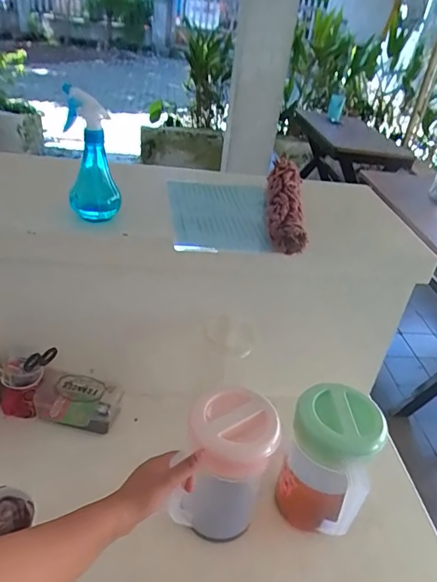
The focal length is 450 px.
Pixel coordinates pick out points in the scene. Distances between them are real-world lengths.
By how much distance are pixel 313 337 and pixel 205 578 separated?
1.573 ft

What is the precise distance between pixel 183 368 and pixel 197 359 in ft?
0.109

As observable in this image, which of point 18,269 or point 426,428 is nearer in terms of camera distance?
point 18,269

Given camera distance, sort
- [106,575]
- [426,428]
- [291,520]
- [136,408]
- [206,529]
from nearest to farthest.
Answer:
[106,575] → [206,529] → [291,520] → [136,408] → [426,428]

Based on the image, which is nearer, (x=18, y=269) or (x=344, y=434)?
(x=344, y=434)

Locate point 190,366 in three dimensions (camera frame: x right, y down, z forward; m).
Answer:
(-0.056, 0.151, 0.899)

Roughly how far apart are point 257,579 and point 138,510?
266 mm

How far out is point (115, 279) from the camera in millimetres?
775

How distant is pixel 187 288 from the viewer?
31.65 inches

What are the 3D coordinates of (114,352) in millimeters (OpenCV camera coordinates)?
(-201, 120, 874)

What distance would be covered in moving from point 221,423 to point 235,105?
8.079ft

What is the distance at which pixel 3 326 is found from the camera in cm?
82.1

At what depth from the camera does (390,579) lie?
2.279 feet

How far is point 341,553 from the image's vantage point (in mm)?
718

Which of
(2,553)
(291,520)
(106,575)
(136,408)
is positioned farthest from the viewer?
(136,408)

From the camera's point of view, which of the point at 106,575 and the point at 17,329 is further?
the point at 17,329

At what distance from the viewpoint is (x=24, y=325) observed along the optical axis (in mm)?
822

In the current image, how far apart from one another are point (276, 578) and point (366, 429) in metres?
0.261

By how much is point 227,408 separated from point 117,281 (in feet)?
0.968

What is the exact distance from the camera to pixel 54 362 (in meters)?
0.863

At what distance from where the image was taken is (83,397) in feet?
2.724

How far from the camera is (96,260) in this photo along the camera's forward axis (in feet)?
2.414

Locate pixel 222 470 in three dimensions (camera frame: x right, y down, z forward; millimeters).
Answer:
(5, 233, 583)
